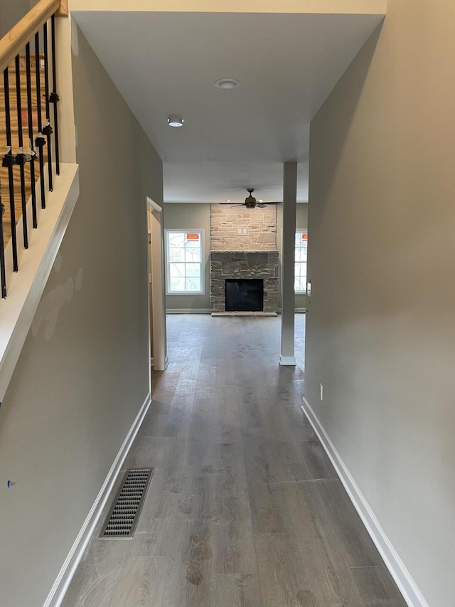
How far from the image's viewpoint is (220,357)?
18.2 ft

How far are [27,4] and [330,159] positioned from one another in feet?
6.89

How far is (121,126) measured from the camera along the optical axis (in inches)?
107

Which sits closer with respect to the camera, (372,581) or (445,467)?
(445,467)

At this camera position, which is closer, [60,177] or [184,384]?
[60,177]

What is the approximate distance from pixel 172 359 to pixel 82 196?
3826 millimetres

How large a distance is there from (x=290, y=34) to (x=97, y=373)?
2020 mm

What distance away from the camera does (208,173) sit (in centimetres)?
541

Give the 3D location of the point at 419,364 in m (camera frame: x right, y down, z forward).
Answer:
(0.75, 0.24, 1.54)

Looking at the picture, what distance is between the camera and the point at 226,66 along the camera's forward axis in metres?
2.29

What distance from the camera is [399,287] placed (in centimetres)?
170

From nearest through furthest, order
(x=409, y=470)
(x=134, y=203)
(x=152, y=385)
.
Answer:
(x=409, y=470) < (x=134, y=203) < (x=152, y=385)

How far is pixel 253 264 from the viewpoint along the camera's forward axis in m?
9.30

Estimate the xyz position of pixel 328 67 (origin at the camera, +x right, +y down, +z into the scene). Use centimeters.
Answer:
(60, -139, 234)

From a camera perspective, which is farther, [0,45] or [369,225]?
[369,225]

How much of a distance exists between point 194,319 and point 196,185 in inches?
130

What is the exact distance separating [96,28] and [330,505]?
2.78 metres

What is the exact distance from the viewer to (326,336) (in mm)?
2885

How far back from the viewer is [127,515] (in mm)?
2160

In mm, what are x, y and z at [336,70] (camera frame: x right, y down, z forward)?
(653, -1396, 2369)

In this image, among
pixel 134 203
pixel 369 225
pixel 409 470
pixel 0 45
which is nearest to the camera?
pixel 0 45

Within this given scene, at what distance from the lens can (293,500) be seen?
2295 millimetres

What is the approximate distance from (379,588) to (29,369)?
1.68 m
